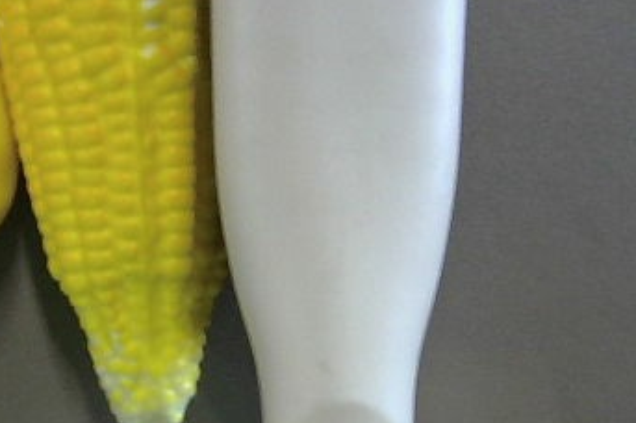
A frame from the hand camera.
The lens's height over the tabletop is 0.199 metres.
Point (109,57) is 0.043 metres above the tabletop.
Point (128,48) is 0.044 metres above the tabletop.
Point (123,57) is 0.043 metres above the tabletop.
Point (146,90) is 0.043 metres above the tabletop.
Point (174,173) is 0.040 metres above the tabletop.
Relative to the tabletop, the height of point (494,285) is 0.000 metres.
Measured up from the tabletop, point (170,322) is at 0.031 metres.
